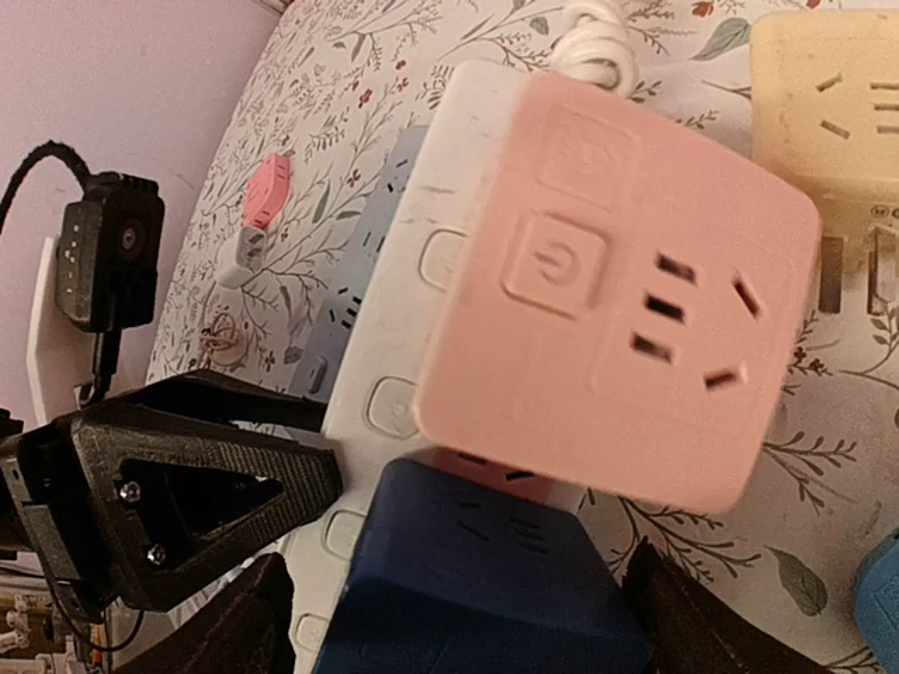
If the beige adapter at x=825, y=66 and the pink adapter at x=607, y=354 were packed into a tray keeping their left-to-right order from the photo, which end would the pink adapter at x=607, y=354 go in, left or right?
left
In a coordinate system for this image where y increases upward, would the pink adapter at x=607, y=354 get a lower y value than the beige adapter at x=825, y=66?
yes
Taking x as the pixel column, increasing rightward, which object would argmax over x return: the beige adapter at x=825, y=66 or the pink adapter at x=607, y=354?
the beige adapter
